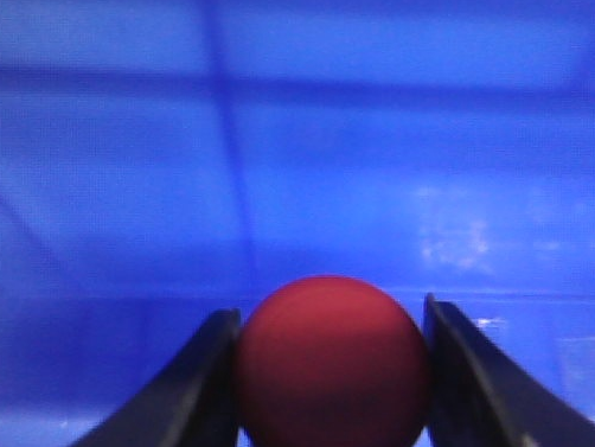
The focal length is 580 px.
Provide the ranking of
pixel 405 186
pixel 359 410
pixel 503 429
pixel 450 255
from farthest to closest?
pixel 450 255 > pixel 405 186 > pixel 359 410 > pixel 503 429

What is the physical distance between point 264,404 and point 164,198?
0.240ft

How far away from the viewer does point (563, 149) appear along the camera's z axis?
134 millimetres

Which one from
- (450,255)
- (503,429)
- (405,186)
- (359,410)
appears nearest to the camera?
(503,429)

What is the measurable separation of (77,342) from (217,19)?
6.07 inches

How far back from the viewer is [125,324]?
0.221 metres

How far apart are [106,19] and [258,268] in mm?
113

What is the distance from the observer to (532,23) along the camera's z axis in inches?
3.93

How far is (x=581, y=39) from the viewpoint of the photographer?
0.103 m

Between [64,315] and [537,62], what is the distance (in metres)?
0.184

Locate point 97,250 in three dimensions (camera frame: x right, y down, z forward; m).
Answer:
(-0.063, 0.008, 0.189)

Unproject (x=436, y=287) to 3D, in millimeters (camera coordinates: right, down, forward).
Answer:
(52, 24, 217)

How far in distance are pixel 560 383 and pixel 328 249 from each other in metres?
0.104

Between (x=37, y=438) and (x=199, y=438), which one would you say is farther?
(x=37, y=438)

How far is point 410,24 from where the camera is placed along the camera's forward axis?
0.101 metres

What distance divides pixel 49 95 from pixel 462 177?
9.7 centimetres

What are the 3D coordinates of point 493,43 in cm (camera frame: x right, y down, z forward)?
(3.6, -3.3, 10.4)

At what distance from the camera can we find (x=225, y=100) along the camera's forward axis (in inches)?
4.73

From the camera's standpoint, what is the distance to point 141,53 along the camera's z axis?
0.358 feet

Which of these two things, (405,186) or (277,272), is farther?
(277,272)

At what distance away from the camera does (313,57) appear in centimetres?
10.8

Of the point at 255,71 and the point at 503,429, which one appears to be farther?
the point at 255,71

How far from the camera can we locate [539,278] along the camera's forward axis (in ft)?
0.681
